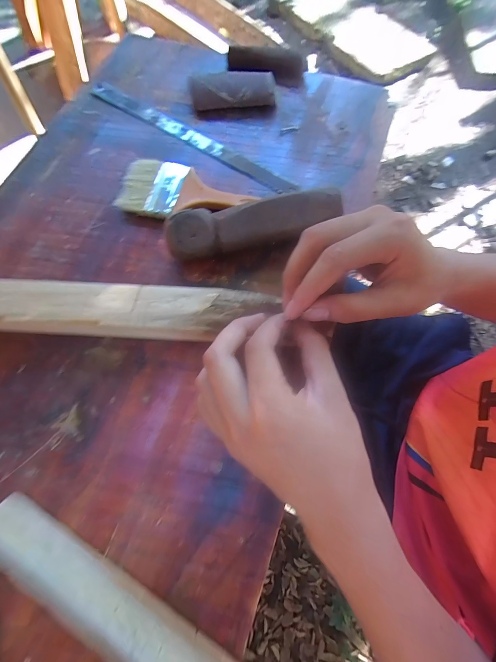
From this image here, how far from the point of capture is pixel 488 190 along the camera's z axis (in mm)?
1651

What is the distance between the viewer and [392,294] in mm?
189

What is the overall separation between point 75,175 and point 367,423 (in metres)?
0.48

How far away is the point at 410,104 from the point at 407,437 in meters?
2.55

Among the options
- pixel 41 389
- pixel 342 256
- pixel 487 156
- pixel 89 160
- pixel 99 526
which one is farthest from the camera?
pixel 487 156

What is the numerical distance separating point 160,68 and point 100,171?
209 millimetres

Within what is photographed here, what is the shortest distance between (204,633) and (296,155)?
17.27 inches

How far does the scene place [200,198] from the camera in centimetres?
28.1

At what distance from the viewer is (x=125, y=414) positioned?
226 mm

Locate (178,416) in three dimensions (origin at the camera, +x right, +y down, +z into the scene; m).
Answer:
(-0.058, 0.071, 0.227)

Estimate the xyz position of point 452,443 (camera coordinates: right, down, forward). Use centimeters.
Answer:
(22.7, 12.5, 30.2)

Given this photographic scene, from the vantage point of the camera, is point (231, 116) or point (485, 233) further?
point (485, 233)

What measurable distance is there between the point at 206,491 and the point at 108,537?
2.97 inches

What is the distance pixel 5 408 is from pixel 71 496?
0.10 meters

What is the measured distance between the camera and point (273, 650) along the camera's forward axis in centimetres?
82.9

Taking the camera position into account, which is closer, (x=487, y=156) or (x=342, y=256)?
(x=342, y=256)

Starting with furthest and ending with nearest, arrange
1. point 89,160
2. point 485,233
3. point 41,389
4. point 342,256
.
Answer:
point 485,233, point 89,160, point 41,389, point 342,256

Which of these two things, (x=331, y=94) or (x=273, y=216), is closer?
(x=273, y=216)

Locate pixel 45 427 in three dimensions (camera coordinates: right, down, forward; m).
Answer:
(-0.168, 0.079, 0.224)

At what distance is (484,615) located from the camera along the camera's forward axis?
0.835 feet

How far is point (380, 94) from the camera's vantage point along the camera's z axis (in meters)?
0.35

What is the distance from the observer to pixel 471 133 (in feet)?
6.25

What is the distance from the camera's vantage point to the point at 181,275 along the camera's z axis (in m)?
0.27
